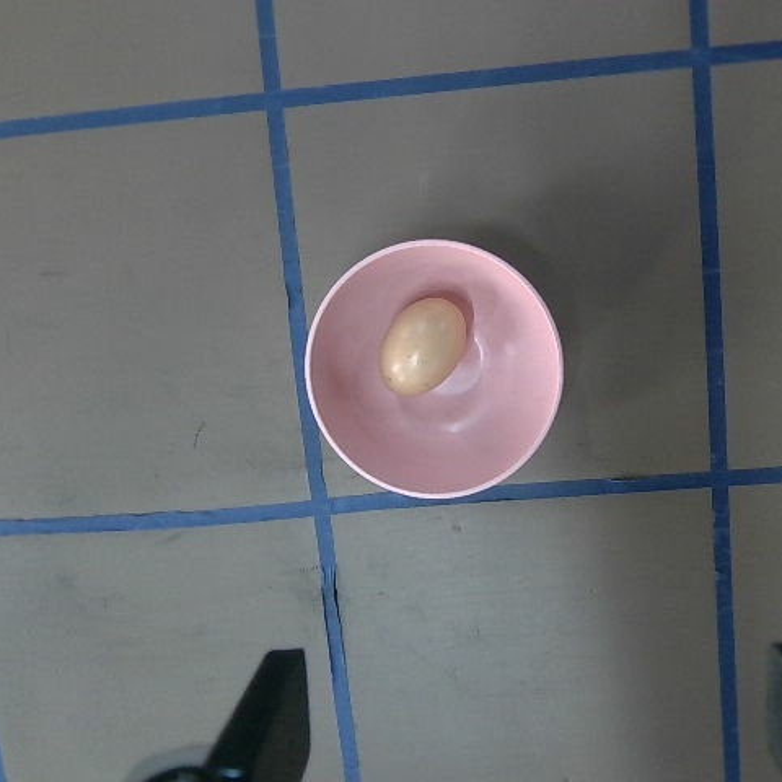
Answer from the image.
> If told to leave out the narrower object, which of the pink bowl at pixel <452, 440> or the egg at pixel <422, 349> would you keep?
The pink bowl
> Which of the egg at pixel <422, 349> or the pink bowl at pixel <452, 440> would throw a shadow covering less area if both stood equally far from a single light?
The egg
